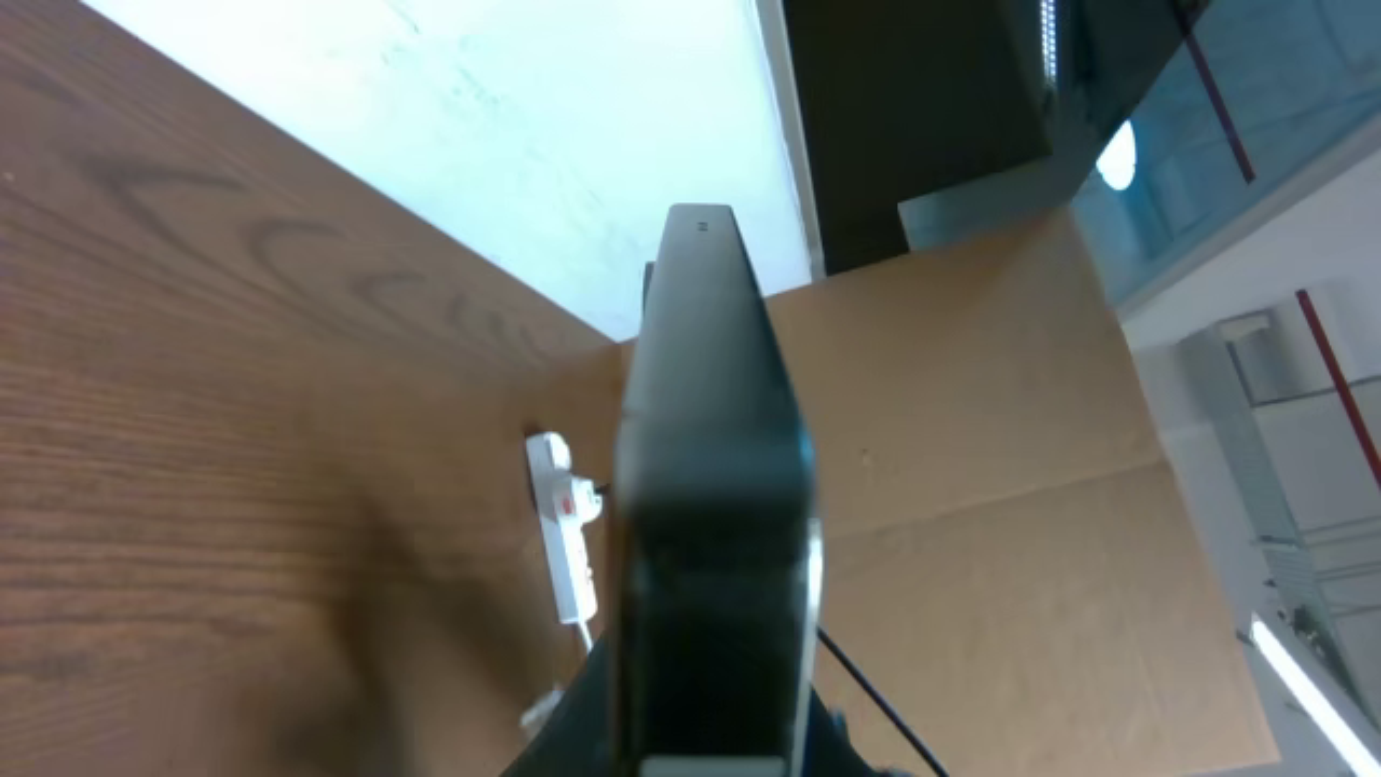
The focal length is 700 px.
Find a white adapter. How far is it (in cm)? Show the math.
Pixel: (564, 493)
Opposite edges: (555, 435), (591, 615)
Size in pixels = √((591 − 555)² + (615 − 435)²) = 184 px
Real size ≈ 20.2 cm
Distance = focal length × real size / size in pixels = 700 × 20.2 / 184 = 76.8 cm
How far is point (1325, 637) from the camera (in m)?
2.80
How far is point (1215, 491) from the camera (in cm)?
305.0
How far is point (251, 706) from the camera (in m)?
0.37
